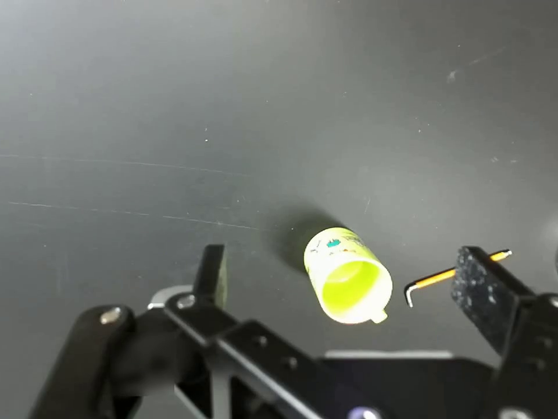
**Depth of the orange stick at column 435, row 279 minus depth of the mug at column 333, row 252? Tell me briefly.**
Around 11.4 cm deeper.

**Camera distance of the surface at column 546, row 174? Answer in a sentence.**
It's roughly 58.7 cm from the lens.

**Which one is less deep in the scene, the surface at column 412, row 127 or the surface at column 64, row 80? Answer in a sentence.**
The closer one is the surface at column 64, row 80.

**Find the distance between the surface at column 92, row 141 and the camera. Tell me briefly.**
Maybe 49.5 cm.

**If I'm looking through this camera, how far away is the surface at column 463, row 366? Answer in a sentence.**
It's about 9.6 cm away.

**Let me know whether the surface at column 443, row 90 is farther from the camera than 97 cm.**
No

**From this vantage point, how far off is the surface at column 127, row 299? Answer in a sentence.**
The depth is 57.2 cm.

